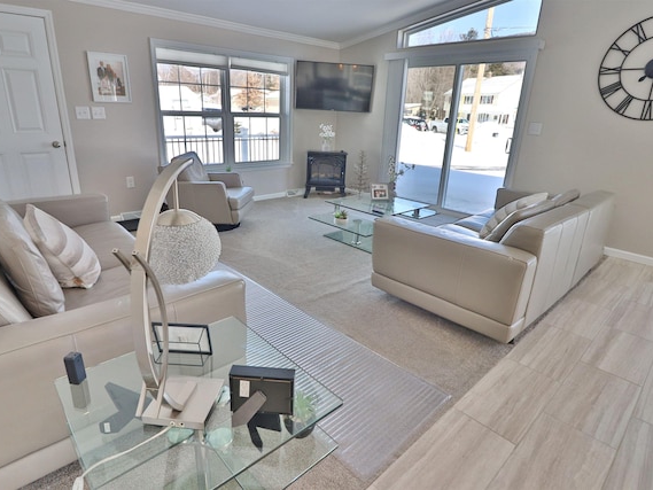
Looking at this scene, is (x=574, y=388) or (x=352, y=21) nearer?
(x=574, y=388)

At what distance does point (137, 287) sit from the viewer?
81cm

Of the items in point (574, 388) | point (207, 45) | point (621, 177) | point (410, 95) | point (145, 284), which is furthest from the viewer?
point (410, 95)

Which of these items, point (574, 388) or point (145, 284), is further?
point (574, 388)

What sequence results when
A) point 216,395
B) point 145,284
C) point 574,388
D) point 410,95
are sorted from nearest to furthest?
point 145,284, point 216,395, point 574,388, point 410,95

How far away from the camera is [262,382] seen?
1082mm

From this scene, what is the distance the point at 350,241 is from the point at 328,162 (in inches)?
93.8

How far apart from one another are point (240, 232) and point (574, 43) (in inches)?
155

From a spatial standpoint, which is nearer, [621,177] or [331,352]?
[331,352]

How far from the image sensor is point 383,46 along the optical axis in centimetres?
541

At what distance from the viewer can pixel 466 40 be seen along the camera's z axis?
4.63 metres

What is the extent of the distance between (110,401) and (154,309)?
326mm

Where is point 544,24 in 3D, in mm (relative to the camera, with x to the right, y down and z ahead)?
(2261, -2290, 3952)

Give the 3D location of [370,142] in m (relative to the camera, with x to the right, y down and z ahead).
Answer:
(0.68, -1.62, 5.93)

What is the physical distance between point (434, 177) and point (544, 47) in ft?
6.33

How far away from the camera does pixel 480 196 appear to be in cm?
501

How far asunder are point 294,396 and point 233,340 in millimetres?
404

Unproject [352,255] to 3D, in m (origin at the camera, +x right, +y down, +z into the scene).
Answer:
(0.25, 0.10, 3.64)

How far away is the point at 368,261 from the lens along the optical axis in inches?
139

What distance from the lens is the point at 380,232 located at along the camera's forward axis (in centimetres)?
264

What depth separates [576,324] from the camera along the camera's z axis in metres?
2.56

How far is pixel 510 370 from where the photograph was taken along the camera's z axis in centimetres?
207

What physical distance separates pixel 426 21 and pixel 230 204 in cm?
351
